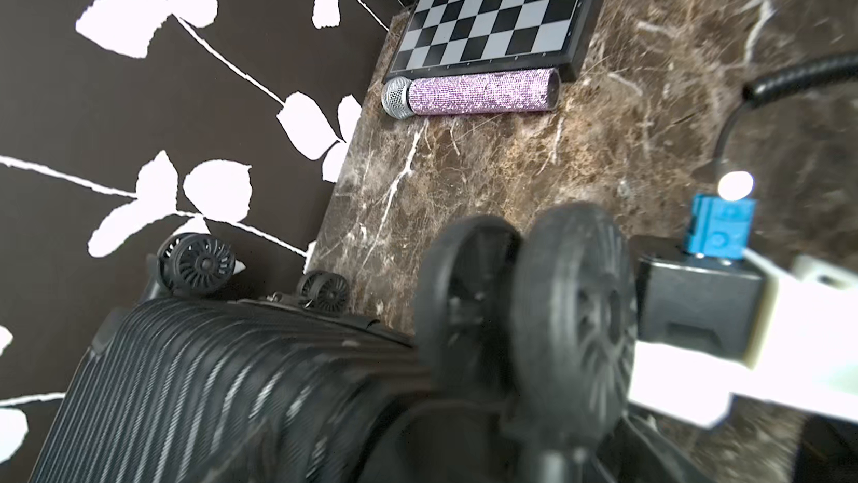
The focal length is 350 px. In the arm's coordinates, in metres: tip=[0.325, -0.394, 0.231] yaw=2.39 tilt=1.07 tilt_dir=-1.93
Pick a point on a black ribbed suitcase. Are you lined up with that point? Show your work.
Black ribbed suitcase: pixel (227, 408)
Where the gripper would land, going straight down: (609, 430)
Gap right in the picture ≈ -0.116 m
Gap up in the picture ≈ 0.010 m
Picture right, in the arm's axes = (cos(yaw), sin(yaw)) = (cos(2.39), sin(2.39)) = (-0.731, 0.683)
Picture up, in the arm's axes = (-sin(yaw), cos(yaw)) = (-0.683, -0.731)
Move = gap right × picture right + gap up × picture up = -0.116 × (-0.731, 0.683) + 0.010 × (-0.683, -0.731) = (0.078, -0.087) m
Target = tip + move = (0.325, -0.394) + (0.078, -0.087) = (0.403, -0.481) m
Distance to move = √(0.078² + (-0.087)²) = 0.117 m
Lined up (within 0.02 m)? 0.117 ≥ 0.02, so no
